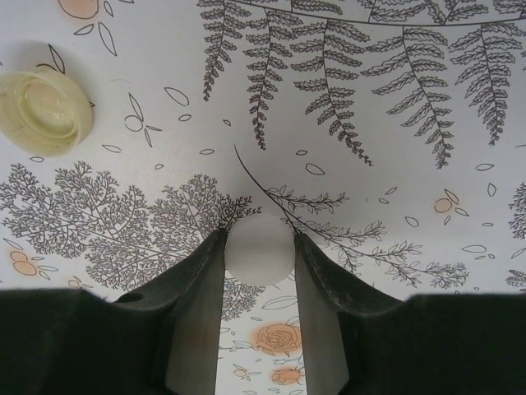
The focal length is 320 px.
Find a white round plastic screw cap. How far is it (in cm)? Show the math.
Position in the image: (260, 256)
Edge pixels: (259, 214), (259, 285)
Size in pixels = 285 - 214 = 71 px
Actual size ≈ 3.2 cm
Distance = focal length × actual size / size in pixels = 320 × 3.2 / 71 = 14.4 cm
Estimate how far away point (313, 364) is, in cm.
9.2
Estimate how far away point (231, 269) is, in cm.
14.1
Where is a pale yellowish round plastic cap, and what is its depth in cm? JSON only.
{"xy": [43, 111], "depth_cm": 12.2}
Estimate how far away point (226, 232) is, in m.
0.148
